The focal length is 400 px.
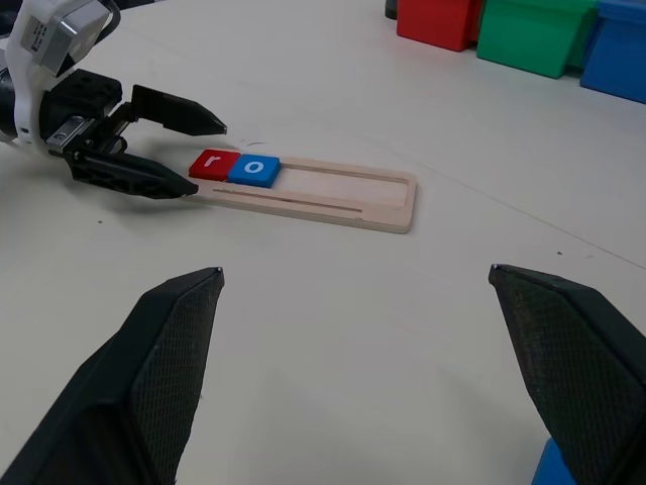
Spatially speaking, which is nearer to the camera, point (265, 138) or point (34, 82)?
point (34, 82)

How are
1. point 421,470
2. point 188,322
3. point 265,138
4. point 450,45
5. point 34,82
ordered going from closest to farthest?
point 188,322
point 421,470
point 34,82
point 265,138
point 450,45

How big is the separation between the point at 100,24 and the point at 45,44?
0.032 metres

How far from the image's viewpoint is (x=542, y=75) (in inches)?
16.93

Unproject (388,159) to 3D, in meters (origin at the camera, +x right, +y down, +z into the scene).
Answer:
(0.054, -0.064, 0.307)

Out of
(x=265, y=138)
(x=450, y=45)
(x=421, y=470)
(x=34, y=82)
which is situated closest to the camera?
(x=421, y=470)

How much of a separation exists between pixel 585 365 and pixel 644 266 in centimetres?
20.5

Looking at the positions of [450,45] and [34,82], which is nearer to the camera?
[34,82]

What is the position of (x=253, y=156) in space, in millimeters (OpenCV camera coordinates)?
(-47, -64, 295)

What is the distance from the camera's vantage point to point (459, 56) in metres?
0.473

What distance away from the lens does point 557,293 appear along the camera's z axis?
7.7 centimetres

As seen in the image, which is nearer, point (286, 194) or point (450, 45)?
point (286, 194)

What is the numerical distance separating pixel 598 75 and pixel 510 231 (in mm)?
269

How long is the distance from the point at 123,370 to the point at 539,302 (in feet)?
0.261

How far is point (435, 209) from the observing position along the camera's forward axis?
26.0cm

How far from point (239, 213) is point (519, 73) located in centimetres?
36.4

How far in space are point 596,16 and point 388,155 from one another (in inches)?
10.46

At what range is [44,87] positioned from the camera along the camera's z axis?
235 millimetres

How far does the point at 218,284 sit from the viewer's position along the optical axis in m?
0.101

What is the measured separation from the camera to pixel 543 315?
8.1cm

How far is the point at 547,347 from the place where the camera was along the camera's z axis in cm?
8.0

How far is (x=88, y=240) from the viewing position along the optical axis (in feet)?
0.812

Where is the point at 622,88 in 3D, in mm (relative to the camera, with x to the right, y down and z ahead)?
(294, -149, 380)
